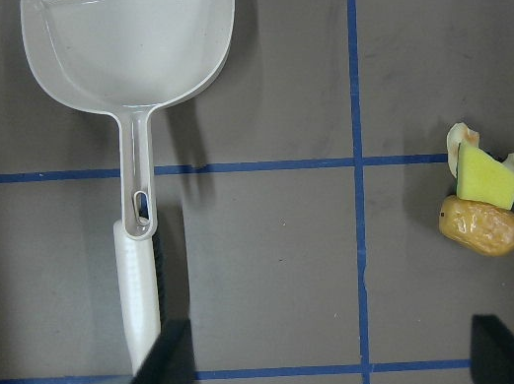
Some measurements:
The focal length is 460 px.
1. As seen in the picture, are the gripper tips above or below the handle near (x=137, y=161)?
below
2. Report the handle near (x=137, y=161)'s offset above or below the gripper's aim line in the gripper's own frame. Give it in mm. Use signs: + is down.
-30
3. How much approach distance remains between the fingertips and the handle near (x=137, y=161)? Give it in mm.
288
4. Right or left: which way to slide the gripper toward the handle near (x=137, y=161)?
left
